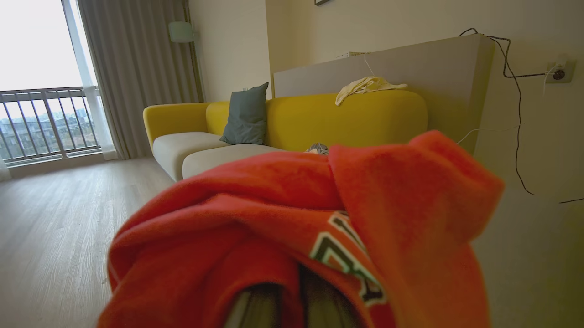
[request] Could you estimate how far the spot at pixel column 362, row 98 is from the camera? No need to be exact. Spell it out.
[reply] one hundred one centimetres
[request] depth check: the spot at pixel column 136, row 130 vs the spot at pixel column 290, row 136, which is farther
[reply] the spot at pixel column 136, row 130
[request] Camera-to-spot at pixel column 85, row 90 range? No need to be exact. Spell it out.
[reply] two hundred sixty centimetres
